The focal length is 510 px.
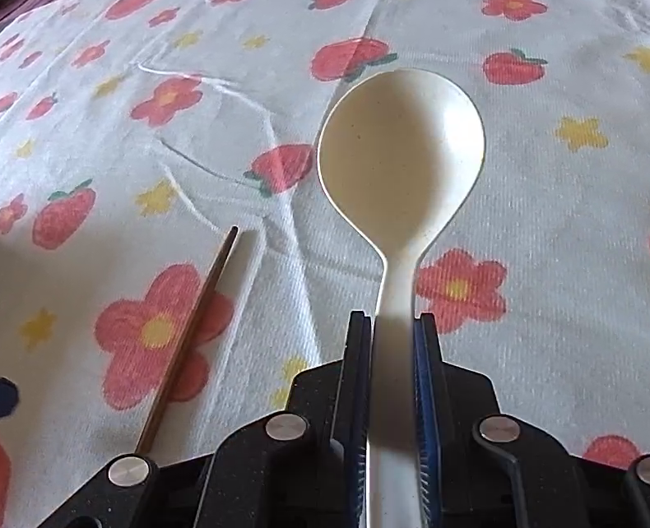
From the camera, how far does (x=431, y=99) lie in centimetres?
15.8

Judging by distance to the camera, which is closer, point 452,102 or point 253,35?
point 452,102

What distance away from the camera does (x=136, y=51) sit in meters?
0.39

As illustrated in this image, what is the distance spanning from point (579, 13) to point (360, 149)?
0.710 ft

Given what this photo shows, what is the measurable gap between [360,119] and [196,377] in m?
0.11

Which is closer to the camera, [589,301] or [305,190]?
[589,301]

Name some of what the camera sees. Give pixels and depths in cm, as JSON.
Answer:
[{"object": "chopstick", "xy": [191, 326], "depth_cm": 20.2}, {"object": "spoon", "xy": [403, 160], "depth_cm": 15.7}]

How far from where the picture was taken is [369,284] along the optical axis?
0.19m

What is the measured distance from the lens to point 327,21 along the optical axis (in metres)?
0.33

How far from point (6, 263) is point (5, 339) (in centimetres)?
5.9

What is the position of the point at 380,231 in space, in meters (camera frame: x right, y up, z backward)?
(0.017, 0.010, -0.152)

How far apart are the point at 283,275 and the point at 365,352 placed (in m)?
0.10

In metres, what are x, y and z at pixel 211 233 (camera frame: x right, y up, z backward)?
(-0.052, 0.013, -0.231)

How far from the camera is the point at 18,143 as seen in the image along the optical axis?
35.8 centimetres

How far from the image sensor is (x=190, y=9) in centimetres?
42.0

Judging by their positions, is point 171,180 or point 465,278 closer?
point 465,278

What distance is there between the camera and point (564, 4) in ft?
0.90

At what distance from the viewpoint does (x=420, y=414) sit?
9.0cm
